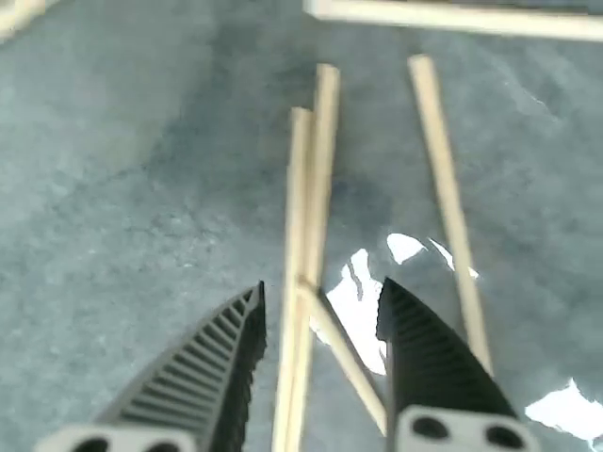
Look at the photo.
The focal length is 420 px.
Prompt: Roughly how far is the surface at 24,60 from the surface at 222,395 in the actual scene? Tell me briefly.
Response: Best guess: 12.1 centimeters.

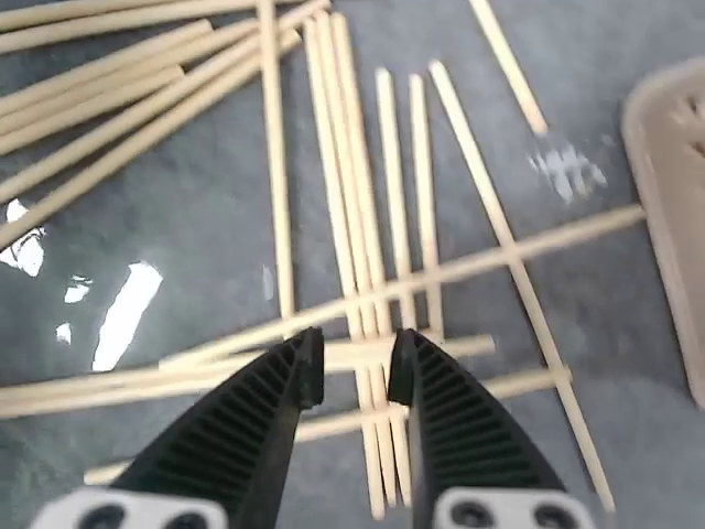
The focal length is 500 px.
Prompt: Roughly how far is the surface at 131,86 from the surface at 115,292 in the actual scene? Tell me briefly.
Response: Best guess: 7.7 centimeters.

